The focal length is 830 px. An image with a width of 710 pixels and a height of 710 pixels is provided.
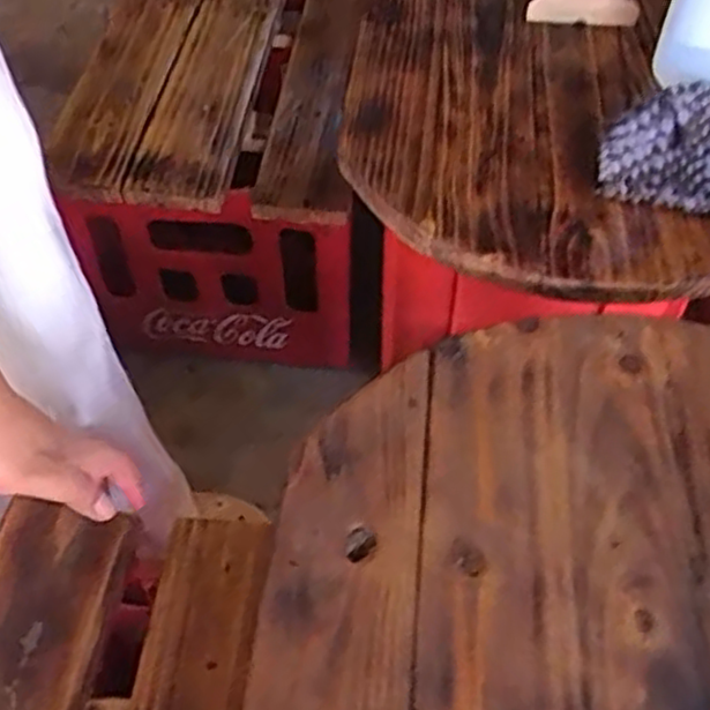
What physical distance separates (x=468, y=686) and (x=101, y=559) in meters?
0.241

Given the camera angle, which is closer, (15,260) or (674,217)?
(15,260)

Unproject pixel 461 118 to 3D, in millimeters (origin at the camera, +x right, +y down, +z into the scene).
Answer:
(83, -185, 632)

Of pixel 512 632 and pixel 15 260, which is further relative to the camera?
pixel 15 260

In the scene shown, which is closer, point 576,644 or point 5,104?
point 576,644

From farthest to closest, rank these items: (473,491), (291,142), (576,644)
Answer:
(291,142), (473,491), (576,644)

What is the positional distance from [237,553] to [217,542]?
15 mm

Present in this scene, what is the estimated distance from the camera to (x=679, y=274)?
0.546m

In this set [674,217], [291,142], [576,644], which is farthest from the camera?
[291,142]

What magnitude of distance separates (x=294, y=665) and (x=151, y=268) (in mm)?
515

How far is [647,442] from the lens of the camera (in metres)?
0.466

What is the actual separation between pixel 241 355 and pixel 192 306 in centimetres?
8.5

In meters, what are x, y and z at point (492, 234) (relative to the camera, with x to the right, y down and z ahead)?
(0.094, -0.083, 0.563)

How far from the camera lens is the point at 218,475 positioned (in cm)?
91.2

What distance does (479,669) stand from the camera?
39.7 centimetres

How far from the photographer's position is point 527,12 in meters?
0.697

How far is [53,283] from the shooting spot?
20.32 inches

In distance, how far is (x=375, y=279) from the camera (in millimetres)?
814

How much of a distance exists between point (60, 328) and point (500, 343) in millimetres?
279

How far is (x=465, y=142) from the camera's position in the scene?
61.4cm

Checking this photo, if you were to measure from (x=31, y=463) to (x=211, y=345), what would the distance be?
0.477 m

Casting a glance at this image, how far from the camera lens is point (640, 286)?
0.542 m

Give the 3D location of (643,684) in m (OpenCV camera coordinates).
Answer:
(0.132, 0.150, 0.389)
